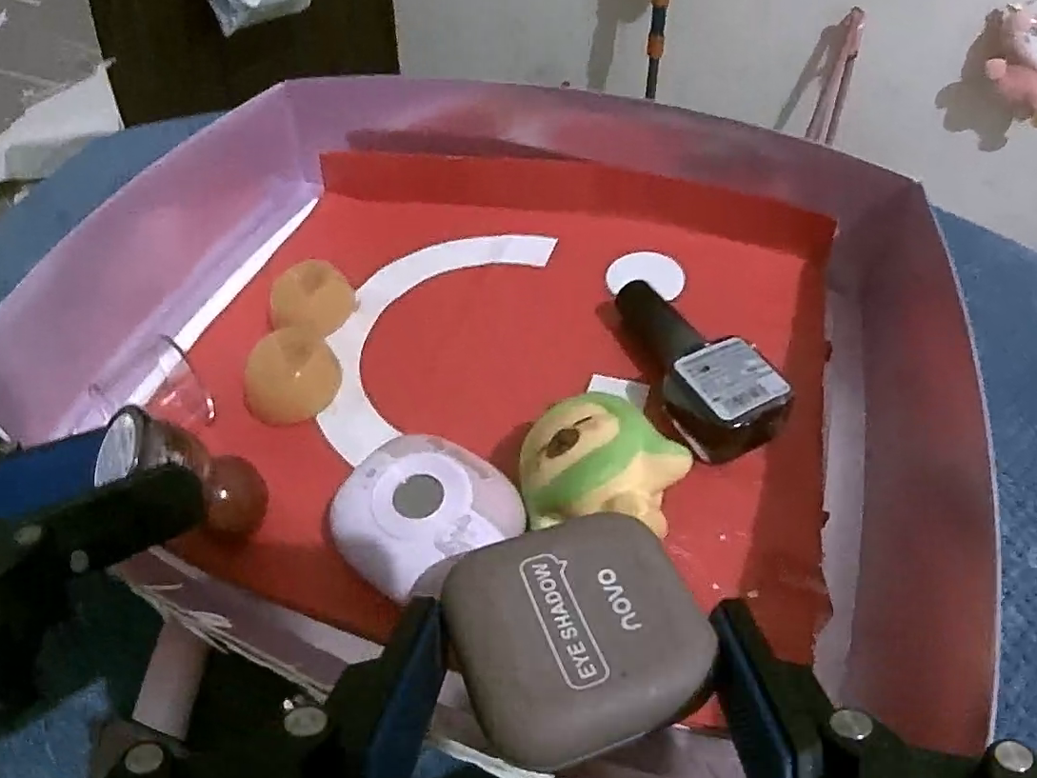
Prompt: Turning the image 90 degrees clockwise, in which half would the dark nail polish bottle at (708, 374) land, top or bottom?
Response: Bottom.

Prompt: If a hand at the photo's centre reaches for the dark nail polish bottle at (708, 374), does it go right or left?
Response: Right.

